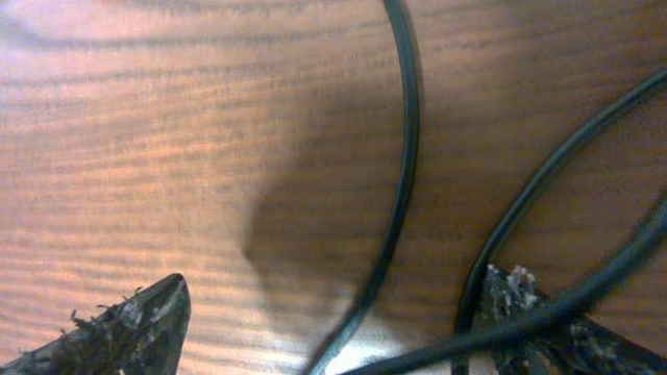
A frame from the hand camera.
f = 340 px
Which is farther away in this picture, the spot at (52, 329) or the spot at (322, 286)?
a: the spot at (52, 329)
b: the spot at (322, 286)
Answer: a
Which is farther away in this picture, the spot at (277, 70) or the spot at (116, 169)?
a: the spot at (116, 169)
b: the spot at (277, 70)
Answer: a
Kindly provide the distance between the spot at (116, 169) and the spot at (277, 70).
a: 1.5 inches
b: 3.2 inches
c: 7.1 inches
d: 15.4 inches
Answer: b
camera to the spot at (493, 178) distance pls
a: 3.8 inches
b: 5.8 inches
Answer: a
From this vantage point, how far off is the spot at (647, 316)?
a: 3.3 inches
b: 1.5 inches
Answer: a
